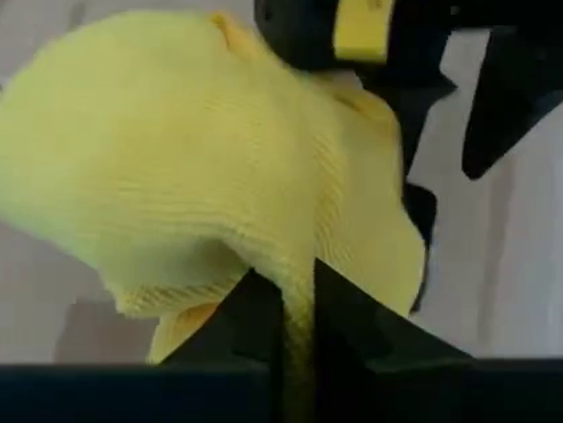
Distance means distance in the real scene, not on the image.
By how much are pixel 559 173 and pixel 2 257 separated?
0.338 meters

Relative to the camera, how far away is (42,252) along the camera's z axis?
212 mm

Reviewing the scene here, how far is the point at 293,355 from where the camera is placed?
8.1 centimetres

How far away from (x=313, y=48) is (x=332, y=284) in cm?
8.2

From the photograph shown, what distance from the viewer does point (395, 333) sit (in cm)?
6.8

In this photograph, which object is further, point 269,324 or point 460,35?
point 460,35

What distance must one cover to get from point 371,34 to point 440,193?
6.40 inches

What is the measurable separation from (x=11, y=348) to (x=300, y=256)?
0.187 metres

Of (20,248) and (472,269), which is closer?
(20,248)

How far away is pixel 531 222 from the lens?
28.2cm

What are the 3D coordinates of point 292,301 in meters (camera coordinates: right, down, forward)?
(0.002, 0.017, 0.083)

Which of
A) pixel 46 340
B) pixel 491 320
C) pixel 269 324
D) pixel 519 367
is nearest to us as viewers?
pixel 519 367

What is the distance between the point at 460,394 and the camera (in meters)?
0.040

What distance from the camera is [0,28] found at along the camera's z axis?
0.229 m

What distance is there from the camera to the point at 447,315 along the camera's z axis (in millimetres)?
257

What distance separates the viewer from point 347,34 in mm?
131

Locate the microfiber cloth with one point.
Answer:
[181, 176]

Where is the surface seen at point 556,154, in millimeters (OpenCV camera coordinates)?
(181, -38, 297)
